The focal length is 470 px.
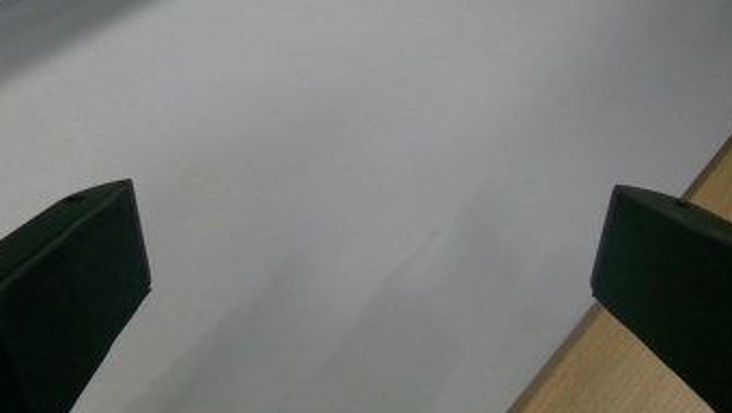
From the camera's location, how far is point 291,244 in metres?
0.136

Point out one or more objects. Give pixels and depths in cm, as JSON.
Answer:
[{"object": "mat", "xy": [334, 168], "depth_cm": 15.0}]

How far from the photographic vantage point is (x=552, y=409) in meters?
0.126

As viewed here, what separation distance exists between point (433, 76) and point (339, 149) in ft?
0.160

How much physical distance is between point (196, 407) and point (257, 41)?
131 millimetres

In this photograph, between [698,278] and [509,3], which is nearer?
[698,278]

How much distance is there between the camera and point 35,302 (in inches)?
2.32

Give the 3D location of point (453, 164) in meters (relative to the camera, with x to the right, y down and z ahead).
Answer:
(0.028, -0.014, 0.155)

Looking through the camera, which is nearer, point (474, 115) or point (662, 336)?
point (662, 336)

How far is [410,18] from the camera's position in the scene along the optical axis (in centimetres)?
18.9

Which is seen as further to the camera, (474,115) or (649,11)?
(649,11)

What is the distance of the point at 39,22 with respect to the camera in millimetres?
175

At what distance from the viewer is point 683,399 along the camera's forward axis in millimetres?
134

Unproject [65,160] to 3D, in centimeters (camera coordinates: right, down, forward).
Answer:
(-9.7, -1.5, 14.4)

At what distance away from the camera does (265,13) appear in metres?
0.185

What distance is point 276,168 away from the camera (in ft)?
0.488

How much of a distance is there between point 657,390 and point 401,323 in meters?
0.074

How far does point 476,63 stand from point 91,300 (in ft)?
0.506
